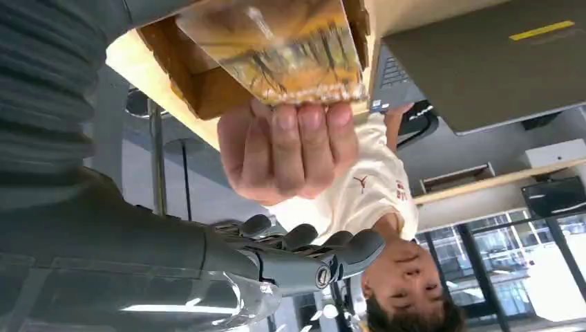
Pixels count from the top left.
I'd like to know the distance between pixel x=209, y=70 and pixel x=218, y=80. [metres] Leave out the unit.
0.021
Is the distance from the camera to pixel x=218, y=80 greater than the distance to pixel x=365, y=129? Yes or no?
No.
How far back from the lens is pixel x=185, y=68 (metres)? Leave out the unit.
0.336
